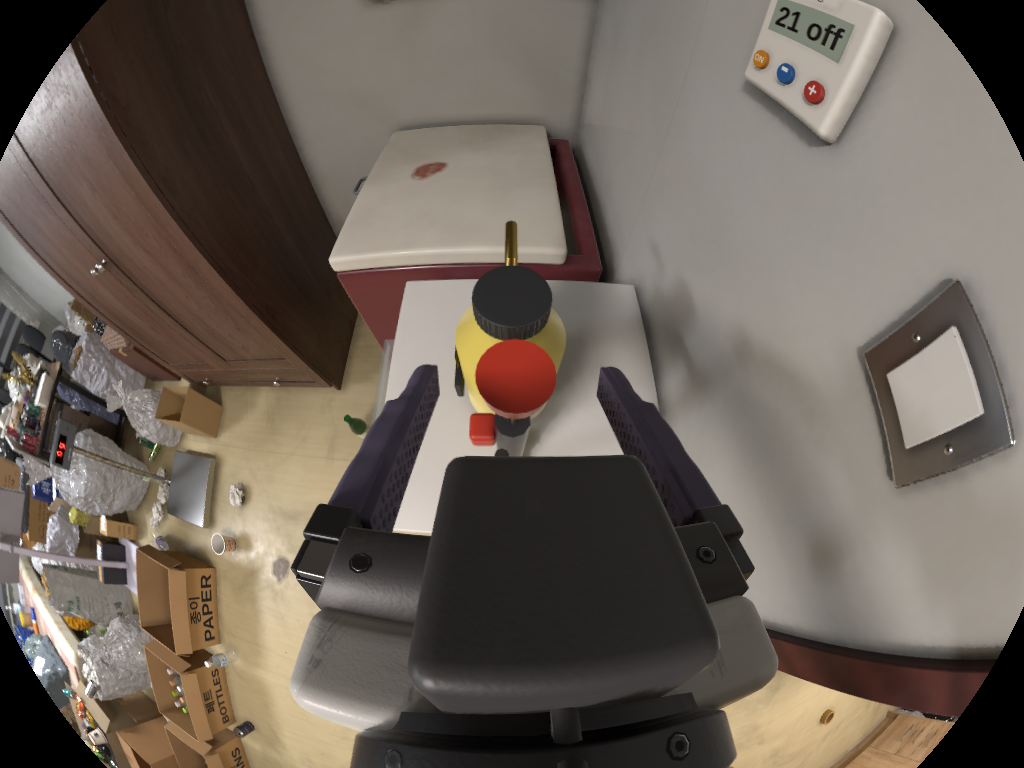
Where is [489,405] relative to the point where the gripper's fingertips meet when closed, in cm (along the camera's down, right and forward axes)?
(1.2, -1.4, -0.7)

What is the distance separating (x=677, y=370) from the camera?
0.405 m

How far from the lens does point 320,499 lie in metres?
1.194

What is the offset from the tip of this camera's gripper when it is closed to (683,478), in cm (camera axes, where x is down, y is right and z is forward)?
(3.0, 4.7, -8.0)

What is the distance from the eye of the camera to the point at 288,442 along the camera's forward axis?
1.281m

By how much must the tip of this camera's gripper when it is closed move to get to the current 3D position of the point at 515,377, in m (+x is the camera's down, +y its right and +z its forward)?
(-0.001, -0.002, -0.005)

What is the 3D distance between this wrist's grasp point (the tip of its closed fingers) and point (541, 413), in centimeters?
28.2

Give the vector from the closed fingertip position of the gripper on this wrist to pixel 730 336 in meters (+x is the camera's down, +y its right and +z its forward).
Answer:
(-0.046, 0.216, 0.118)

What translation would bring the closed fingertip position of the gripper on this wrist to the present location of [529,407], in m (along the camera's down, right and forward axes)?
(0.013, 0.005, -0.011)

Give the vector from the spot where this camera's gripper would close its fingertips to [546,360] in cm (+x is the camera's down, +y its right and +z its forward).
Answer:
(-1.0, 1.4, -0.1)

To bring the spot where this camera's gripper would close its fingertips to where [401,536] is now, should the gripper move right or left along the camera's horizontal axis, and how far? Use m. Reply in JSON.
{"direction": "left", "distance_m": 0.025}

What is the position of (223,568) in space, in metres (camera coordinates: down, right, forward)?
(0.883, -1.380, 1.011)

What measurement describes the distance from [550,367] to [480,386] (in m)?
0.036

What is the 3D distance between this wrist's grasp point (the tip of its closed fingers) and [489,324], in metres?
0.106

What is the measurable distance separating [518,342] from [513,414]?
0.038 metres

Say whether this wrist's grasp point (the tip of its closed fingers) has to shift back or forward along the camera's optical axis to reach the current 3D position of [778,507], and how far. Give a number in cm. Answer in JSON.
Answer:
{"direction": "forward", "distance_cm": 3.5}

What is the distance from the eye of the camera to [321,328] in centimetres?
119.5

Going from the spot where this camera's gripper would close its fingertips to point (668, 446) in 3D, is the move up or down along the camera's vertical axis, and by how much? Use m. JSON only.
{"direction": "down", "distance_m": 0.023}

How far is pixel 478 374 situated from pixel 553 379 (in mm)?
37

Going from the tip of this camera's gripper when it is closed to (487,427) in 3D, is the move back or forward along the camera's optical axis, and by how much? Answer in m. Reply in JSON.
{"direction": "forward", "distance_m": 0.078}
